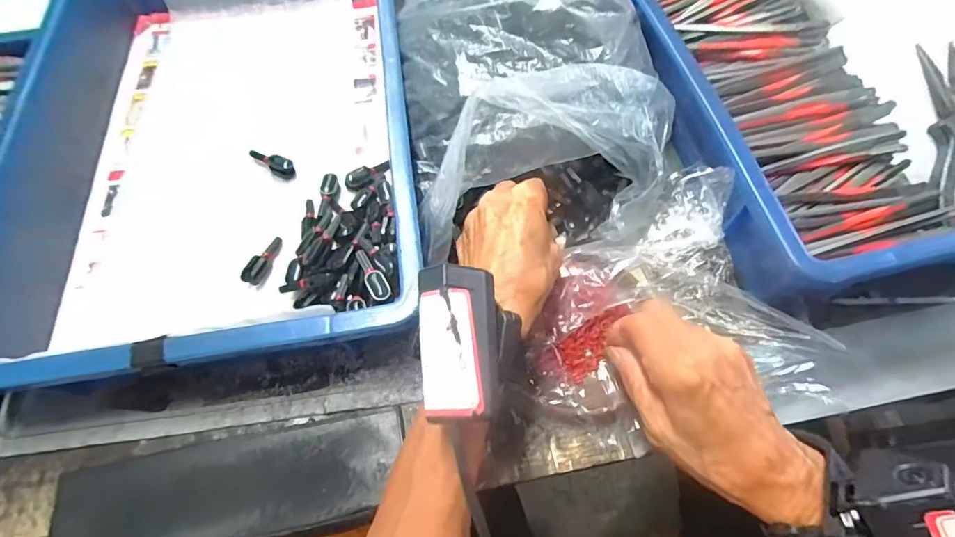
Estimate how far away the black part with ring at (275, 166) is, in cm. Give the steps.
Endpoints: (249, 151), (296, 174)
Physical span ≈ 4.4 cm
Span in pixels = √((296 - 249)² + (174 - 151)²) = 52 px
Focal length ≈ 460 px
Depth = focal length × physical span / span in pixels = 460 × 4.4 / 52 = 38.9 cm
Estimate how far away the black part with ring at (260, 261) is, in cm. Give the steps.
Endpoints: (281, 237), (246, 282)
Physical span ≈ 4.2 cm
Span in pixels = √((281 - 246)² + (282 - 237)²) = 57 px
Depth = focal length × physical span / span in pixels = 460 × 4.2 / 57 = 33.9 cm
